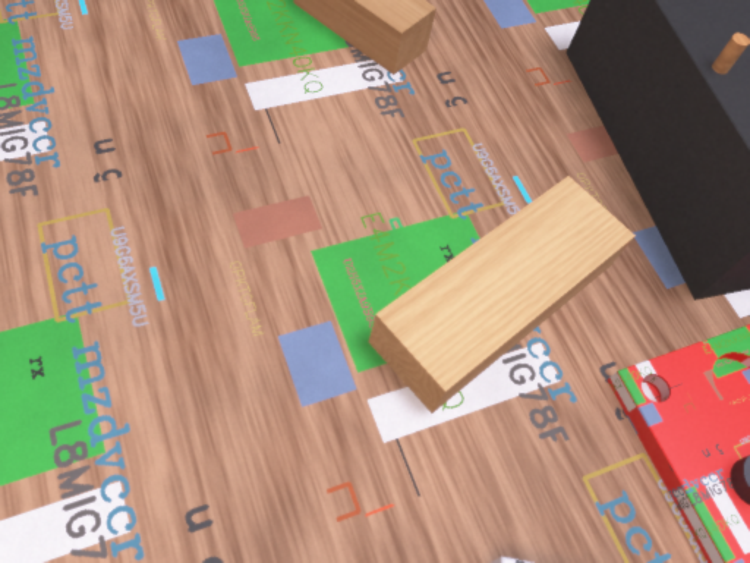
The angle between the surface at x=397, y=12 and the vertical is 90°.
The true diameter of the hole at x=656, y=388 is 1.3 centimeters.
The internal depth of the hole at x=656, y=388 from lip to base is 1.0 centimeters.
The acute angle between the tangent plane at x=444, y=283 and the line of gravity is 90°.
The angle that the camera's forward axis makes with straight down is 30°.
